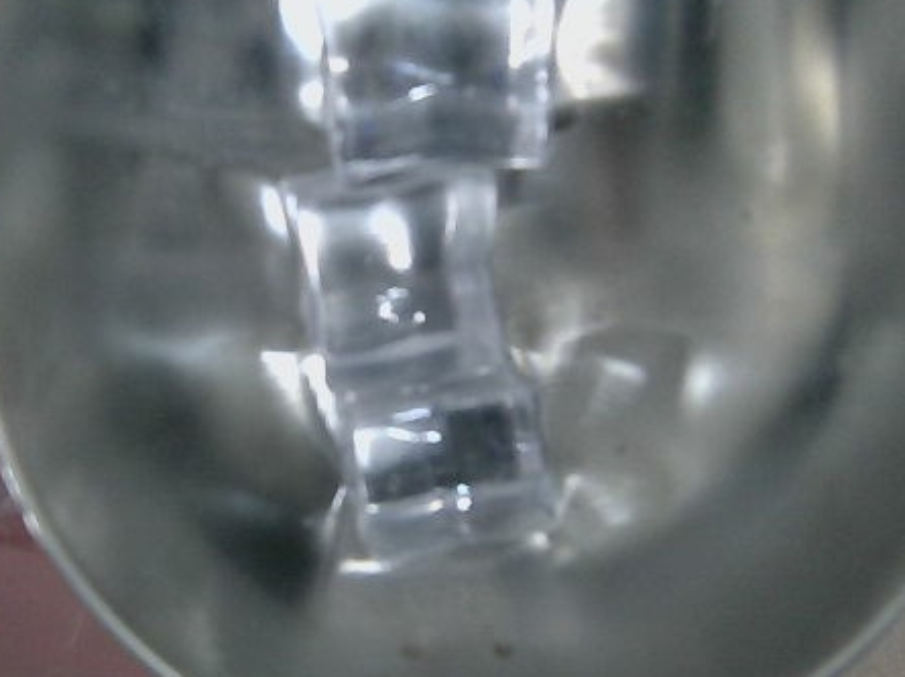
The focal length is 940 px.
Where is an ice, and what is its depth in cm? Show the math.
Location: (438, 39)
Opposite edges: (326, 63), (551, 55)
Size in pixels = √((551 - 326)² + (63 - 55)²) = 225 px
Real size ≈ 2.9 cm
Depth = focal length · real size / size in pixels = 940 · 2.9 / 225 = 12.1 cm
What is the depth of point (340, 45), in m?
0.118
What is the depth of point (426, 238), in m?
0.115
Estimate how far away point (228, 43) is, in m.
0.117
